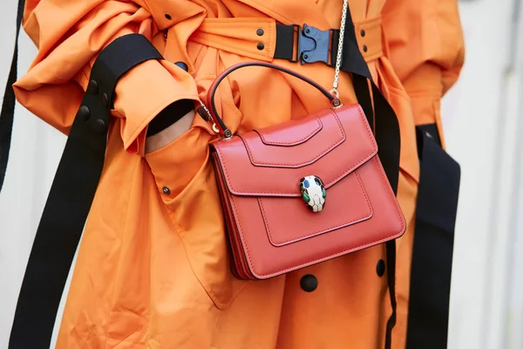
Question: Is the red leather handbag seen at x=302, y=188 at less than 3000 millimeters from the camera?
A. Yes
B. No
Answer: A

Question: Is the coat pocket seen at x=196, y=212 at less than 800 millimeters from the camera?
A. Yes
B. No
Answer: B

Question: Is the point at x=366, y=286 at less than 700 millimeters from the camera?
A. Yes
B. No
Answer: B

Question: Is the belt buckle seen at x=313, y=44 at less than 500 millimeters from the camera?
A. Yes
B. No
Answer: B

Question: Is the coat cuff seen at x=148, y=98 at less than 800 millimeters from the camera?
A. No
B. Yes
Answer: A

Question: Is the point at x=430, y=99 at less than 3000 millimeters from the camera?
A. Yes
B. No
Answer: A

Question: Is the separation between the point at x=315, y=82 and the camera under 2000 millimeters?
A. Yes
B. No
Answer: A

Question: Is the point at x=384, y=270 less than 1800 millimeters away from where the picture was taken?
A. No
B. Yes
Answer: B

